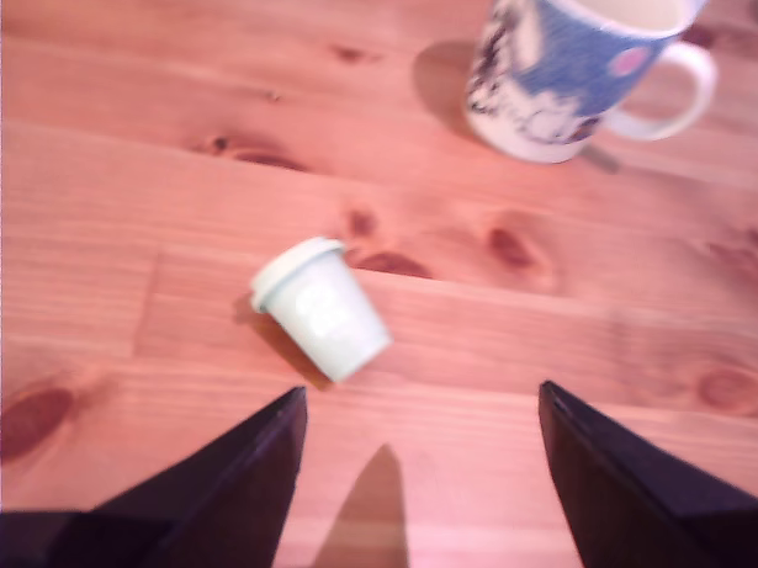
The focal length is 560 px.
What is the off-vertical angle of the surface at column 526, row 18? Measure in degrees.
2°.
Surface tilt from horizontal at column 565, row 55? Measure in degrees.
86°.
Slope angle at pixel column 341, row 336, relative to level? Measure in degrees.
30°.
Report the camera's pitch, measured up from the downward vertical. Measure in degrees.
35°.
